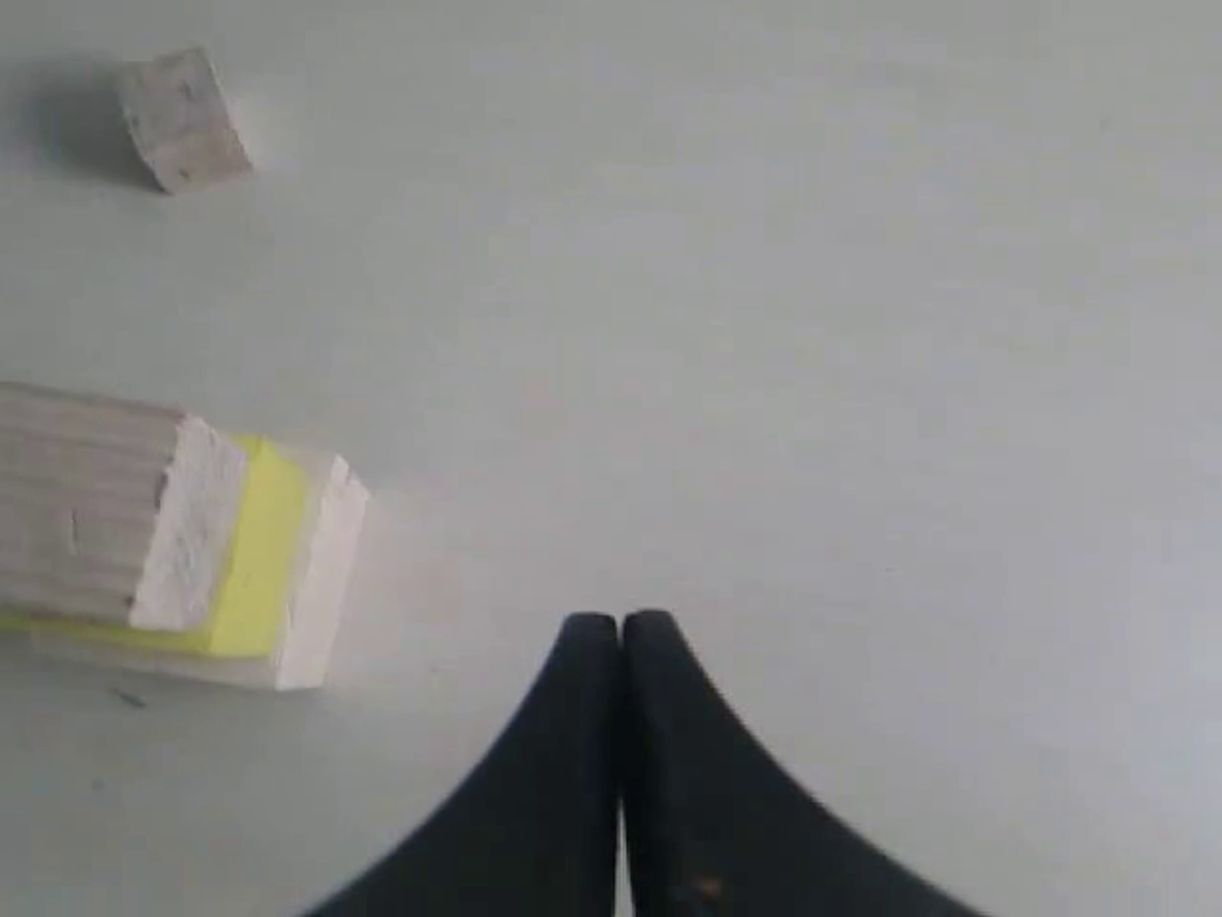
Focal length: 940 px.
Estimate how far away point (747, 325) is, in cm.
43.2
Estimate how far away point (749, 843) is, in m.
0.069
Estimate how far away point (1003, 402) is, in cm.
43.5
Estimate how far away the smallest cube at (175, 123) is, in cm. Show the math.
Physical size: about 3.7 cm
Opposite edges: (135, 140), (223, 104)
Apparent size = sqrt((223 - 135)^2 + (140 - 104)^2) = 95 px
Distance = focal length * physical size / apparent size = 940 * 3.7 / 95 = 36.6 cm
